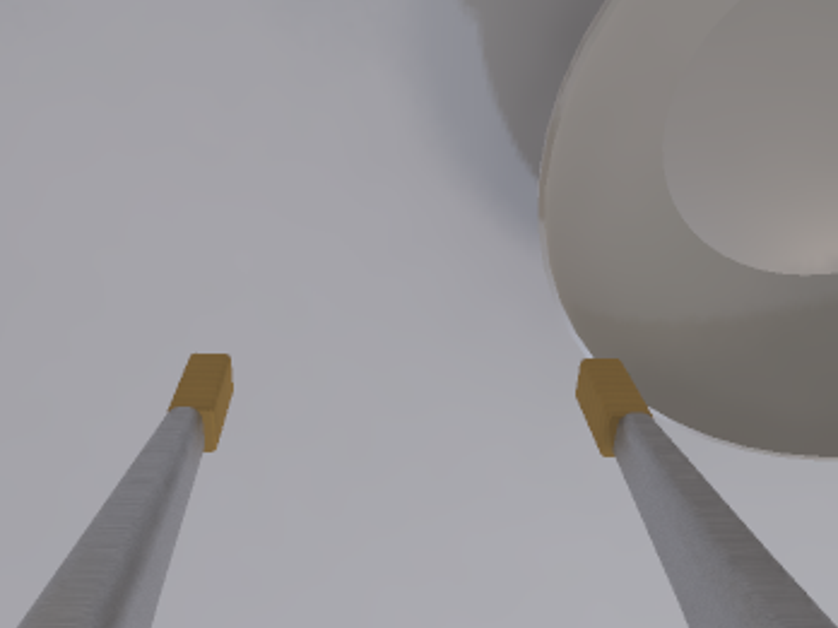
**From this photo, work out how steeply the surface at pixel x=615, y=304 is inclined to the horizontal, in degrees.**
47°

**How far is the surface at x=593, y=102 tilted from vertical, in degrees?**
48°

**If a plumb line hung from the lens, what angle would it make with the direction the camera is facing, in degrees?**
36°

